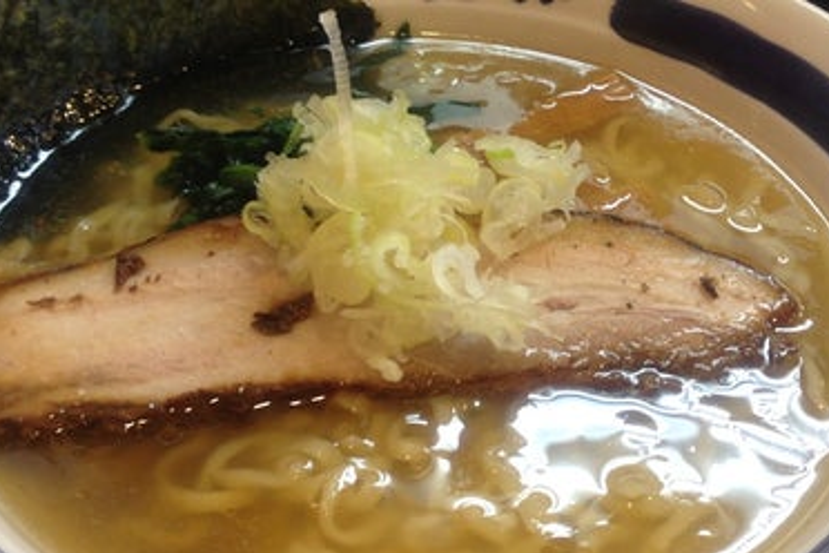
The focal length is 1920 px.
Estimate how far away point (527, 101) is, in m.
0.372
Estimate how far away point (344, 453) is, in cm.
30.8
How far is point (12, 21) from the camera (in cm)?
32.8
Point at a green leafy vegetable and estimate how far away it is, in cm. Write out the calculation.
Position in the image: (219, 163)
Edges: (159, 181), (299, 137)
Size in pixels = √((299 - 159)² + (181 - 137)²) = 147 px
Actual size ≈ 2.6 cm
Distance = focal length × actual size / size in pixels = 1920 × 2.6 / 147 = 34.0 cm
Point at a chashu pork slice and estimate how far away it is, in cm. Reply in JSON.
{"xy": [286, 348], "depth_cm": 31.3}
